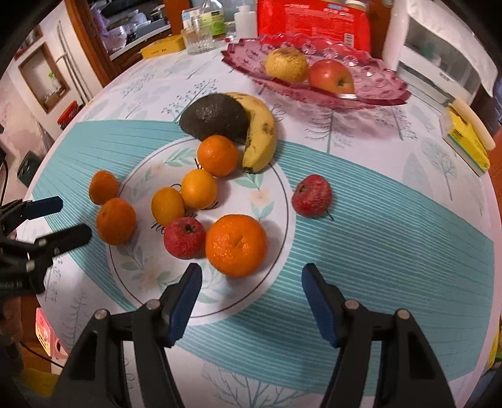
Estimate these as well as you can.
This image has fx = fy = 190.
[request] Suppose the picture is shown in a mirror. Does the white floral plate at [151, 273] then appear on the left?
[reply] no
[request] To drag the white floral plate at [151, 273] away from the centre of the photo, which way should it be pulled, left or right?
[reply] left
